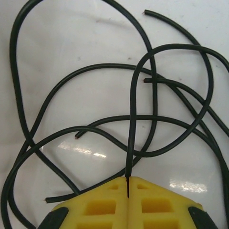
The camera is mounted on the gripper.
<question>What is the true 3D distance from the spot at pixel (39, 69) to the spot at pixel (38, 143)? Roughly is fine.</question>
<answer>5cm</answer>
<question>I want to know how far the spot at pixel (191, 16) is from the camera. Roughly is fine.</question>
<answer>12cm</answer>
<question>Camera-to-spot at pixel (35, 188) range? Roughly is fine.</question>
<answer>12cm</answer>
